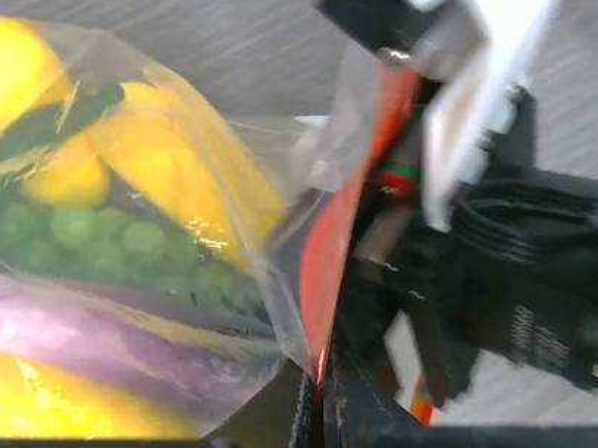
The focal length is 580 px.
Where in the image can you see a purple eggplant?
[88, 341]

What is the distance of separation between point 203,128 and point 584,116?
210mm

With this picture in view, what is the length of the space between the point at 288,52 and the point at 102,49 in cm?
9.3

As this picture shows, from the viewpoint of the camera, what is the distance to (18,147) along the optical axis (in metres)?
0.280

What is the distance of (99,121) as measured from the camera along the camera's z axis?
28.3 cm

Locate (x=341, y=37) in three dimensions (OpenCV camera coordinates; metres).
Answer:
(0.023, -0.098, 0.314)

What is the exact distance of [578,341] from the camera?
0.137 meters

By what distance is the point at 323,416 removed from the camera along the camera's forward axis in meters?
0.090

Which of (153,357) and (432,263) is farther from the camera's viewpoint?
(153,357)

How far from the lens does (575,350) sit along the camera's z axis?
0.454ft

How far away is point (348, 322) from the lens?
5.96 inches

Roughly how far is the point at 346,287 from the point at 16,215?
0.599 feet

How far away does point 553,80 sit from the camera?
1.053 feet

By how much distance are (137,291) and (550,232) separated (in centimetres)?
18.0

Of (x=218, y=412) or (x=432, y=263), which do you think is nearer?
(x=432, y=263)

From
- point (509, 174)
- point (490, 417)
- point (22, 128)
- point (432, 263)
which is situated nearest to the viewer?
point (432, 263)

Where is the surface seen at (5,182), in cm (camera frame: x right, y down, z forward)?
(-13.4, -1.8, 27.4)

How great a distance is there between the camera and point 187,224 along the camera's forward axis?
0.896ft
